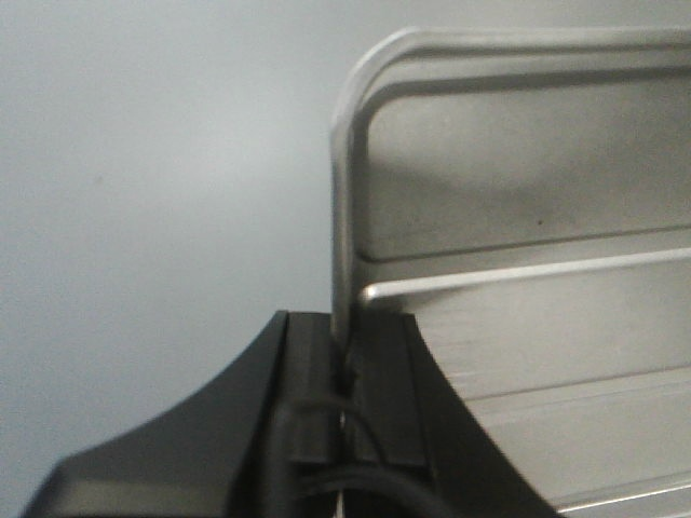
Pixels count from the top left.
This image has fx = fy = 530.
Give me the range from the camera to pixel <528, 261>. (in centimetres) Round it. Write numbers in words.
fifteen centimetres
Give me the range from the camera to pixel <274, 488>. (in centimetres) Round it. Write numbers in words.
seven centimetres
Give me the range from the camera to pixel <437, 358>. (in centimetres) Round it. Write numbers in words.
fifteen centimetres
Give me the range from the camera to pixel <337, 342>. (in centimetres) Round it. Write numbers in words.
eleven centimetres
